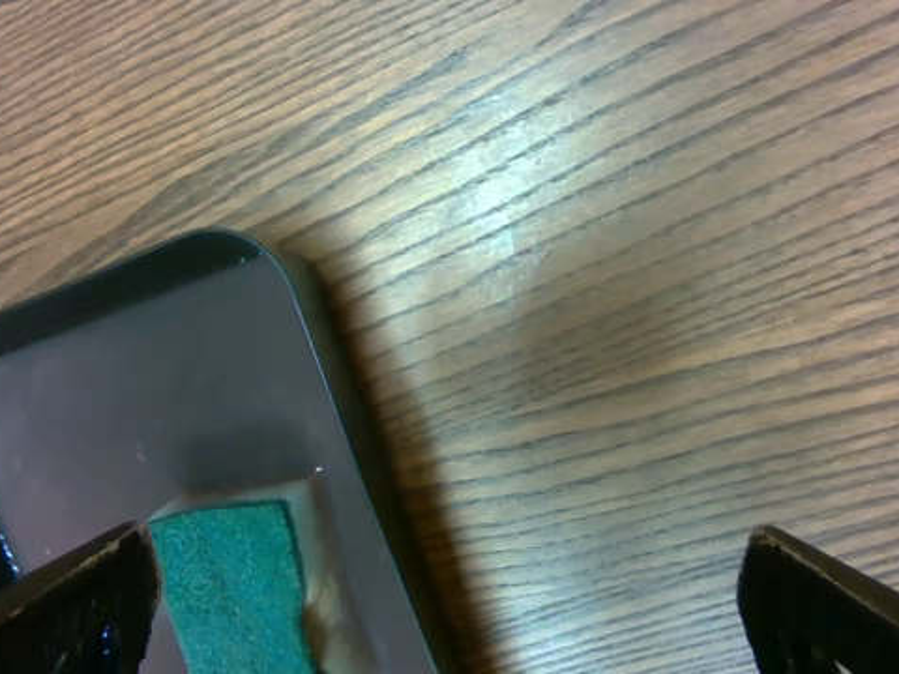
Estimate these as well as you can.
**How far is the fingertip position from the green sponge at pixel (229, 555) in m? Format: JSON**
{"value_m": 0.139}

